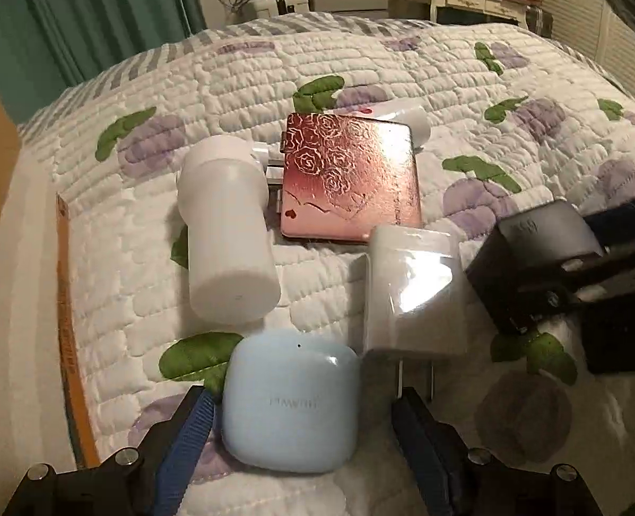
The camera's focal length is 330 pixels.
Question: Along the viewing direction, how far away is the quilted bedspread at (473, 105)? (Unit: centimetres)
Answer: About 21.7 cm.

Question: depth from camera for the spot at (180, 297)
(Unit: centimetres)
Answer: Somewhere near 12.6 cm.

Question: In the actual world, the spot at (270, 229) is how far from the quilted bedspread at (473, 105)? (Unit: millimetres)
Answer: They're about 195 mm apart.

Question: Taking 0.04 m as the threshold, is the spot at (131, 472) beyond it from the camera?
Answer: Yep.

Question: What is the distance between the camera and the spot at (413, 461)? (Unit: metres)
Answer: Somewhere near 0.082 m.

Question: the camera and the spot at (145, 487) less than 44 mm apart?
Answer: Nope.

